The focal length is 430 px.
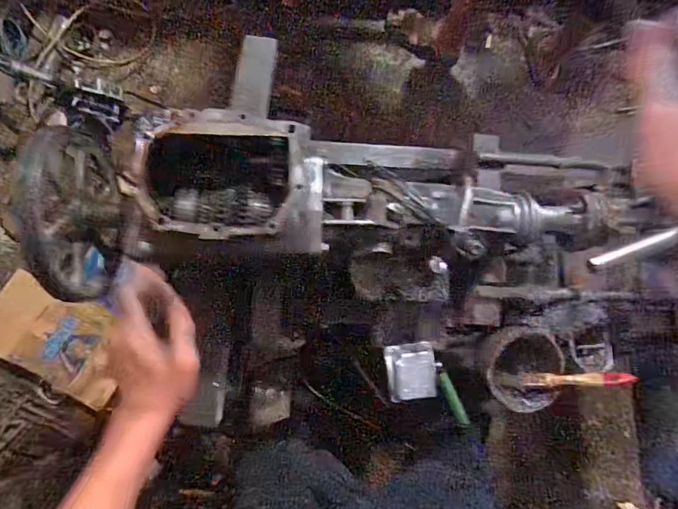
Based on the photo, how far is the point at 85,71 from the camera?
1322mm

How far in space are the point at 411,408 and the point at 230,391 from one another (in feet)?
0.959

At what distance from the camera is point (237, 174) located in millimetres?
559

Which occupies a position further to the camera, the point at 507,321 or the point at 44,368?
the point at 44,368

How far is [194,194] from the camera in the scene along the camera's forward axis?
0.556 metres

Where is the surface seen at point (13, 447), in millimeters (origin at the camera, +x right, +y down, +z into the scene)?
(-895, 530, 1185)

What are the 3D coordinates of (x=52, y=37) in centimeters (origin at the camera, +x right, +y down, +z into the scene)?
(-85.6, -64.6, 128.6)

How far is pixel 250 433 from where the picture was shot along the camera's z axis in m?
0.694

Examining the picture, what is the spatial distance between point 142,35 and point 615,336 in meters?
1.486

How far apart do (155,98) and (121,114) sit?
0.516ft

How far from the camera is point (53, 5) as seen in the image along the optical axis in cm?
130.4

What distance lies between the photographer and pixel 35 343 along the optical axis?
48.34 inches

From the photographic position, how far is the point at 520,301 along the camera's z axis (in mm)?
639

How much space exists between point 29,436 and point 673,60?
152.3cm

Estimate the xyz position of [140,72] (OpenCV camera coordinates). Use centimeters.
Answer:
(-62.0, -56.7, 134.6)

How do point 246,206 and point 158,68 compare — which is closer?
point 246,206

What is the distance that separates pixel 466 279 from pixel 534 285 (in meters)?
0.096

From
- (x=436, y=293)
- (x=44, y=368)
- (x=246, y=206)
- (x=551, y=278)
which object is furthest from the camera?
(x=44, y=368)

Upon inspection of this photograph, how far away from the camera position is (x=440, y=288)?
26.93 inches

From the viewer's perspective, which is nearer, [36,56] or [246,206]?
[246,206]

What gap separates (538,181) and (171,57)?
121.9 centimetres

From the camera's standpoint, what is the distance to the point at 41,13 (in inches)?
50.99

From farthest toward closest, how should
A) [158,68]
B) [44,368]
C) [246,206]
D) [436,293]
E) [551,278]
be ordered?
[158,68], [44,368], [436,293], [551,278], [246,206]
